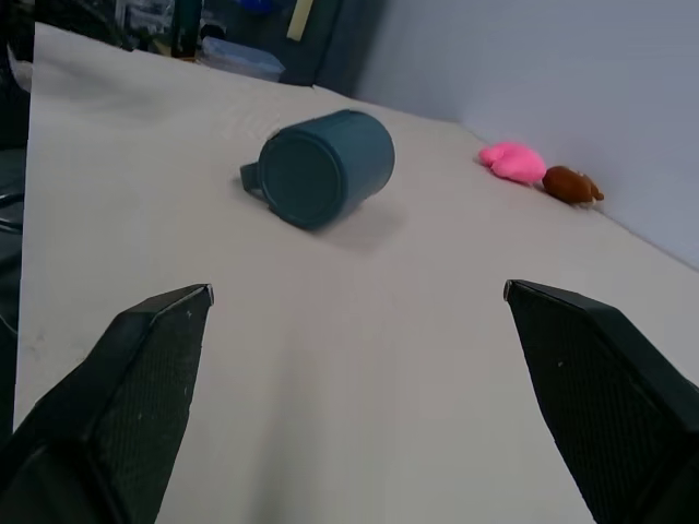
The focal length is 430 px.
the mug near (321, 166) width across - 2.8 in
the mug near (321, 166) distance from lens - 11.7 in
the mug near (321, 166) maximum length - 4.5 in
